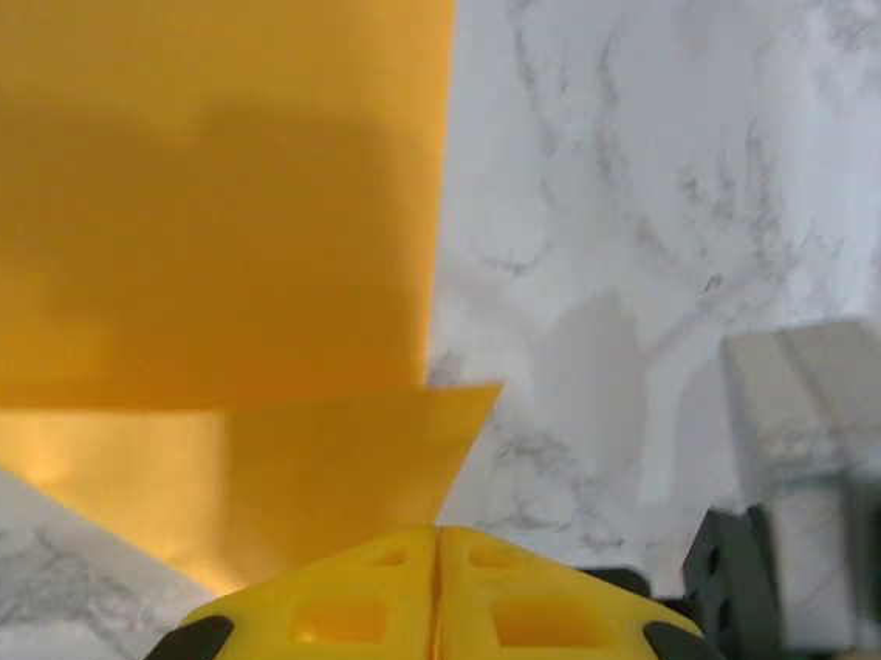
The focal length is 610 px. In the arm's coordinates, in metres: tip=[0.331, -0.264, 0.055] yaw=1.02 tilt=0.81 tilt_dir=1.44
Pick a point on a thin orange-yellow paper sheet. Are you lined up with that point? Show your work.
Thin orange-yellow paper sheet: at (189, 186)
Going straight down, the gripper lands at: (304, 483)
Error right in the image ≈ -0.018 m
Error up in the image ≈ 0.057 m
Image right, in the arm's axes = (cos(yaw), sin(yaw)) = (cos(1.02), sin(1.02)) = (0.523, 0.852)
Image up, in the arm's axes = (-sin(yaw), cos(yaw)) = (-0.852, 0.523)
Move = error right × image right + error up × image up = -0.018 × (0.523, 0.852) + 0.057 × (-0.852, 0.523) = (-0.058, 0.014) m
New position = tip + move = (0.331, -0.264) + (-0.058, 0.014) = (0.273, -0.250) m
Length of the move = √((-0.058)² + 0.014²) = 0.060 m
Lined up (within 0.02 m)? 0.060 ≥ 0.02, so no
